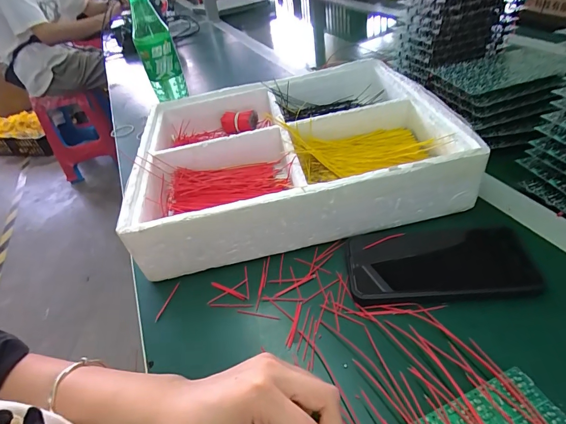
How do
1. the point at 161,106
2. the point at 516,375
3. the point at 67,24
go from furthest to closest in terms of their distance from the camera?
the point at 67,24 → the point at 161,106 → the point at 516,375

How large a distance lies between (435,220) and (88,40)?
2191 millimetres

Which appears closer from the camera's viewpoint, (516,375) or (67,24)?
(516,375)

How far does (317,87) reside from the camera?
0.581m

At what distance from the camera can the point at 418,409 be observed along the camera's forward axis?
246mm

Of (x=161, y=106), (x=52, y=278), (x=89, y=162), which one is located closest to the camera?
(x=161, y=106)

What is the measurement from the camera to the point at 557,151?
14.99 inches

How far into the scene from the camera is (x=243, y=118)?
0.567 m

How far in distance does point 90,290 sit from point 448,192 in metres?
1.700

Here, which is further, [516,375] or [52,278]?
[52,278]

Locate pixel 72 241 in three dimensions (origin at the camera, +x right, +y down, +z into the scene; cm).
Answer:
(-107.9, 15.3, 181.5)

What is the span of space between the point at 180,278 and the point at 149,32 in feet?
1.495

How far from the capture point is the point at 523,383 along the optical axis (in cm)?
24.8

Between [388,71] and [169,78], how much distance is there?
364mm

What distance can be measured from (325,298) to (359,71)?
0.398m

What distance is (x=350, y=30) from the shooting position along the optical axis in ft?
4.649

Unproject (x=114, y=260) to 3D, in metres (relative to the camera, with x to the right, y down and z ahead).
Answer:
(-0.812, 0.234, 1.703)

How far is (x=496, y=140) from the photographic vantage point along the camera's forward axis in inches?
18.59

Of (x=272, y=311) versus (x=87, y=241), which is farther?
(x=87, y=241)

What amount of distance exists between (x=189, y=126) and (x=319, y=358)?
0.452 m

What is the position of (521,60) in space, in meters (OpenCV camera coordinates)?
(0.338, -0.215, 0.502)

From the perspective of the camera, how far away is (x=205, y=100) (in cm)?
58.7

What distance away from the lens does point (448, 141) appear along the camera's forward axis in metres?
0.389
